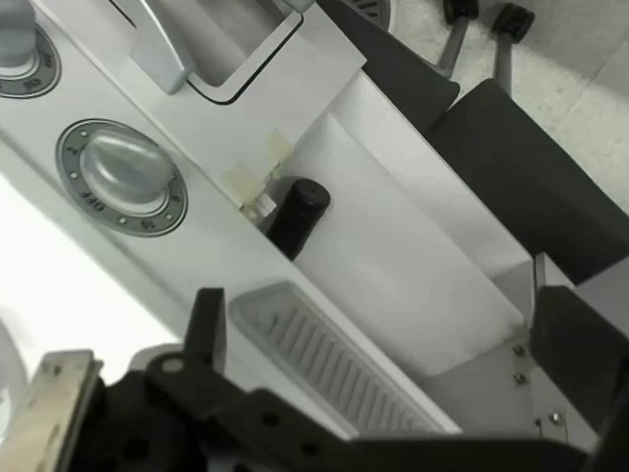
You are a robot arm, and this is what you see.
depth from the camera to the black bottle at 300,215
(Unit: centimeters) 43.7
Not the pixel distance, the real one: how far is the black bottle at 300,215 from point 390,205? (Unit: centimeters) 7.1
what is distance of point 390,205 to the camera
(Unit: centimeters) 44.7
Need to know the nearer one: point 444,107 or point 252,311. point 252,311
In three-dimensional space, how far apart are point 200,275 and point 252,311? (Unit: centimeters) 2.6
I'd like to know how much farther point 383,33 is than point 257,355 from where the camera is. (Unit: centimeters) 33.3
